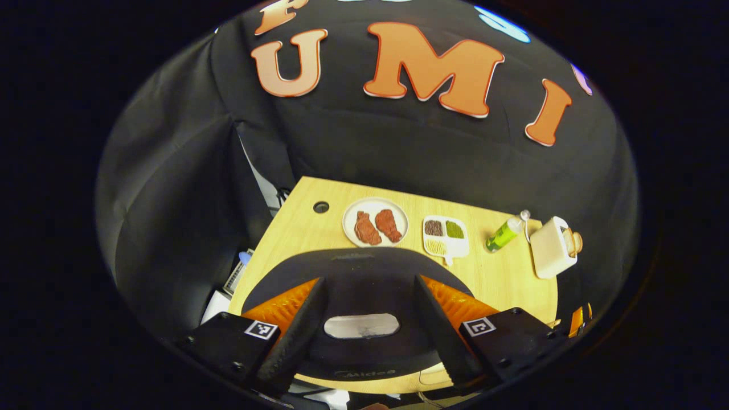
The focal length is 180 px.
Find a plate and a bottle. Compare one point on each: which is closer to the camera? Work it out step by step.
Plate: pixel (373, 204), depth: about 63.8 cm
Bottle: pixel (515, 224), depth: about 40.4 cm
Depths: 40.4 < 63.8
Closer: bottle
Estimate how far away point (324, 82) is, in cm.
43.4
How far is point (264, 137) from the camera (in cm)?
71.7
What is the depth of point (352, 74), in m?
0.396
